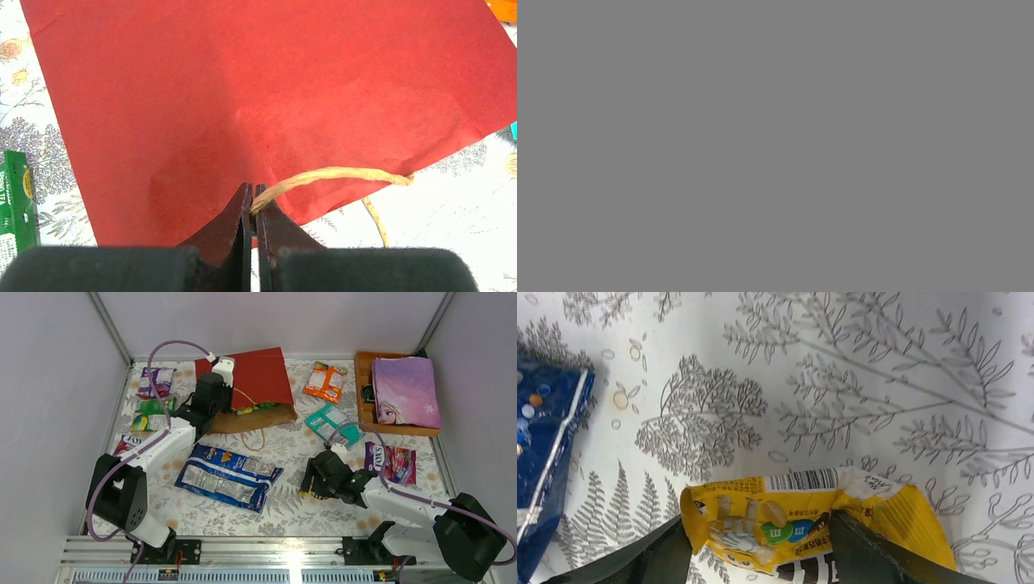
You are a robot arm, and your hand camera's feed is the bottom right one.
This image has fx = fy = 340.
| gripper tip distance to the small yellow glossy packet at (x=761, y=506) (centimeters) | 2.3 |
